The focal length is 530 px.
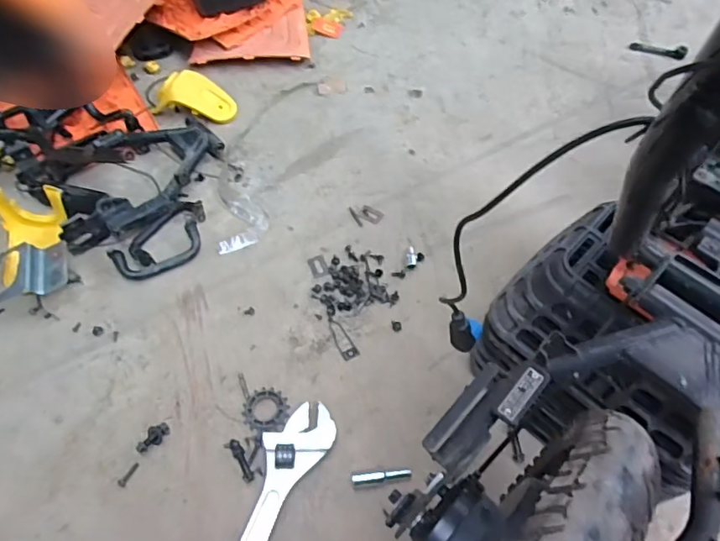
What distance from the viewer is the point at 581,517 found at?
1.091 feet

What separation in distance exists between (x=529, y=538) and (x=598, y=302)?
33.7 centimetres

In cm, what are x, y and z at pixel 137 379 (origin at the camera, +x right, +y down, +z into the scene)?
(-33.2, 16.2, 79.4)

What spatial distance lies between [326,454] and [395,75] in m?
0.865

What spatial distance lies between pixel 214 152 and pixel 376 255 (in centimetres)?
39.0

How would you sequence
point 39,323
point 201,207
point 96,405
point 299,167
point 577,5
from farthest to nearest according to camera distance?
point 577,5 > point 299,167 > point 201,207 > point 39,323 > point 96,405

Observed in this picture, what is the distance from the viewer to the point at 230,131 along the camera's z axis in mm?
1090

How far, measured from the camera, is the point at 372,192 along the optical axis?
3.319ft

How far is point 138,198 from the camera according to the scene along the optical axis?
1.039m

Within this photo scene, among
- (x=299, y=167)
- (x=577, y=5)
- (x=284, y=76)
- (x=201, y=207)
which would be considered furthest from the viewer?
(x=577, y=5)

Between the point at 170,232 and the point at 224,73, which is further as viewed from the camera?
the point at 224,73

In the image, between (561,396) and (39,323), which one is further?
(39,323)

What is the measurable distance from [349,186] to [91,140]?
49.5 cm

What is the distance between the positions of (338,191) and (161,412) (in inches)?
19.62

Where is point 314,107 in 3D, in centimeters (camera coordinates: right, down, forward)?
(-9.8, -34.8, 114.4)

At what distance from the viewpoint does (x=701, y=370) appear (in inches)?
18.65

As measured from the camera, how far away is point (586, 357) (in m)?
0.507

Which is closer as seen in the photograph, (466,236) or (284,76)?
(466,236)

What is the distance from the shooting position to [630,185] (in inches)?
16.01

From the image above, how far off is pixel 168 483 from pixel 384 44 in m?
1.056

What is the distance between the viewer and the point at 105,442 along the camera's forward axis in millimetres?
735

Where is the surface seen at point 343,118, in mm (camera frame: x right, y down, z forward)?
(-35, -324, 1134)

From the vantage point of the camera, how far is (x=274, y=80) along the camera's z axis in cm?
118.0
